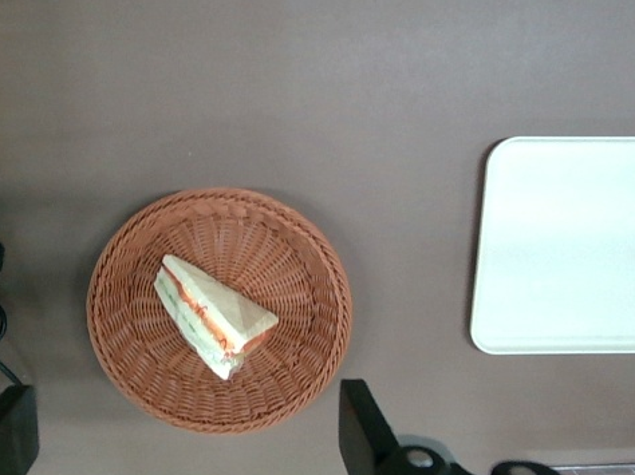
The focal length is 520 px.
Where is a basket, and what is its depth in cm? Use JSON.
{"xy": [125, 347], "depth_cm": 60.9}
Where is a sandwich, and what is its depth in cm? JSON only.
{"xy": [212, 315], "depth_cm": 52.6}
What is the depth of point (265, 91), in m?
0.575
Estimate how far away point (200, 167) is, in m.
0.593
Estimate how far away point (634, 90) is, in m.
0.575
